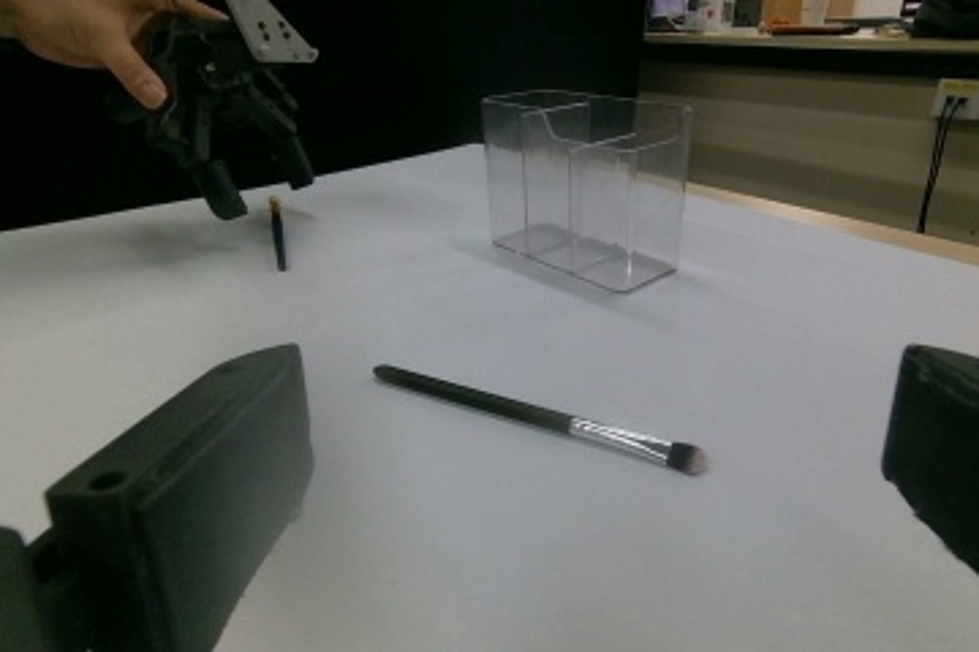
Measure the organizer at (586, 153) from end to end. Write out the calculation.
Actual span ≈ 12.8 cm
Endpoints: (491, 182), (684, 199)
Apparent span = √((684 − 491)² + (199 − 182)²) = 194 px
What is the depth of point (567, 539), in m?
0.193
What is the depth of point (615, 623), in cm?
16.5
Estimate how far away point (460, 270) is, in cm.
39.0
